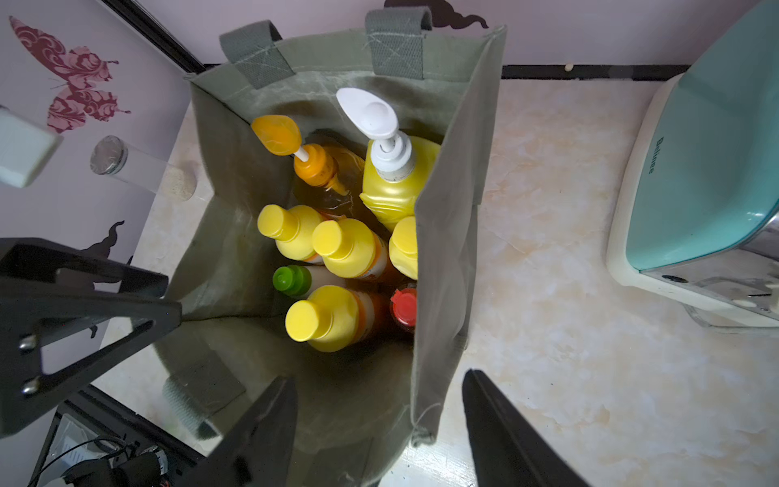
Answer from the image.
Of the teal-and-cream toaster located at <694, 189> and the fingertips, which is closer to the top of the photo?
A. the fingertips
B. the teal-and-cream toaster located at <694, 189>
B

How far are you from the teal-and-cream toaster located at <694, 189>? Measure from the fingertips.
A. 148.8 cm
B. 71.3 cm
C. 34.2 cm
C

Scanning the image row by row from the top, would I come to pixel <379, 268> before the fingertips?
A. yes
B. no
A

